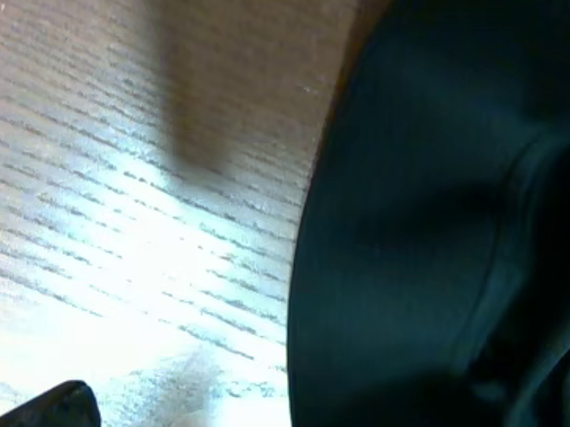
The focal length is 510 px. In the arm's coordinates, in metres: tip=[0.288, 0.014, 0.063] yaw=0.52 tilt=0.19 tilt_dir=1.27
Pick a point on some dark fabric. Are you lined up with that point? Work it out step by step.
Dark fabric: at (547, 237)
Spot straight below the gripper: (305, 256)
Gap right in the image ≈ 0.075 m
Gap up in the image ≈ 0.008 m
Image right, in the arm's axes = (cos(yaw), sin(yaw)) = (cos(0.52), sin(0.52)) = (0.868, 0.497)
Image up, in the arm's axes = (-sin(yaw), cos(yaw)) = (-0.497, 0.868)
Move = gap right · image right + gap up · image up = 0.075 · (0.868, 0.497) + 0.008 · (-0.497, 0.868) = (0.061, 0.044) m
Goal = tip + move = (0.288, 0.014) + (0.061, 0.044) = (0.349, 0.058) m
Distance to move = √(0.061² + 0.044²) = 0.075 m
Lined up (within 0.02 m)? 0.075 ≥ 0.02, so no
